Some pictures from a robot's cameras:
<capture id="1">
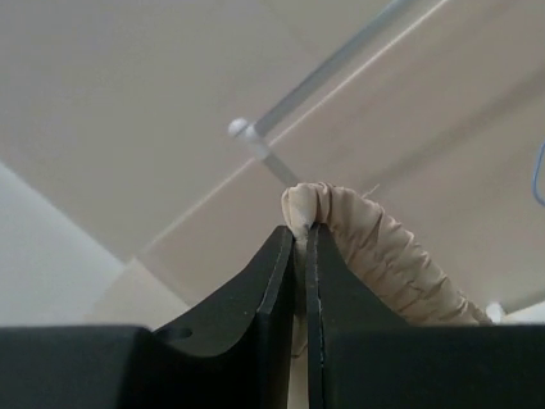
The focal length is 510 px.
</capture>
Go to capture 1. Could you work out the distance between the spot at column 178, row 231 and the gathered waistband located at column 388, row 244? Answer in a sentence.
The actual distance between the spot at column 178, row 231 and the gathered waistband located at column 388, row 244 is close to 38.9 inches.
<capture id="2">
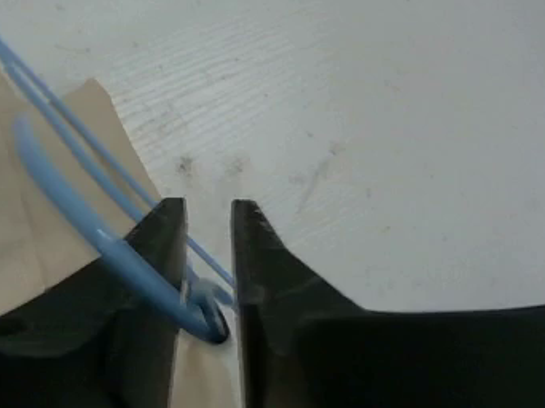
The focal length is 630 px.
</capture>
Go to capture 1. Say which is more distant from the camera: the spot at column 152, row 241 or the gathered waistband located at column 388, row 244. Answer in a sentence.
Of the two, the spot at column 152, row 241 and the gathered waistband located at column 388, row 244, the farther is the spot at column 152, row 241.
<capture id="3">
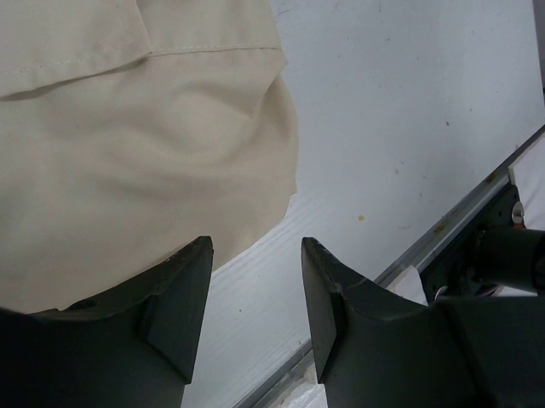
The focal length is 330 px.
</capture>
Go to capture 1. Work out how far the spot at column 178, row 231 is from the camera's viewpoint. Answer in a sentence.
The image puts the spot at column 178, row 231 at a depth of 44.2 inches.
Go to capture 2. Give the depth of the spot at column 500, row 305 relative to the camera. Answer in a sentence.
The depth at the spot at column 500, row 305 is 16.5 inches.
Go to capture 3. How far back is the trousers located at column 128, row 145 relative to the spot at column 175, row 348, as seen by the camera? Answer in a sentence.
The front-to-back separation from the spot at column 175, row 348 back to the trousers located at column 128, row 145 is 2.2 inches.
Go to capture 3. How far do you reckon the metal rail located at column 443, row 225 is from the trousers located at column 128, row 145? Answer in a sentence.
The metal rail located at column 443, row 225 and the trousers located at column 128, row 145 are 12.1 inches apart.
